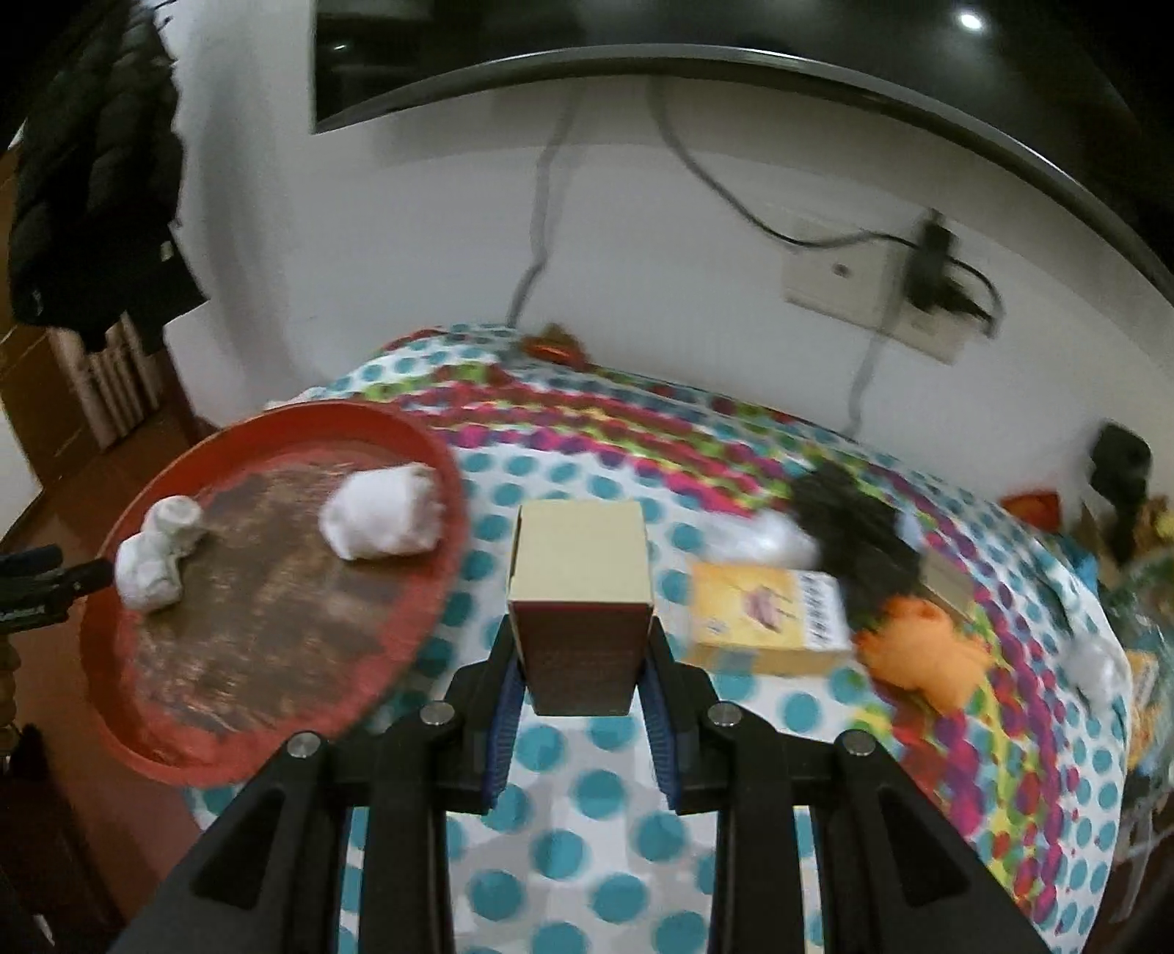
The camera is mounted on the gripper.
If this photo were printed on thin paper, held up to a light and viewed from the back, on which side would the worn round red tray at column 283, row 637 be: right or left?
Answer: Right
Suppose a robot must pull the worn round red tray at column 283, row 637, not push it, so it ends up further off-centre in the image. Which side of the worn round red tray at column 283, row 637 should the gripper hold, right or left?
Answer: Left
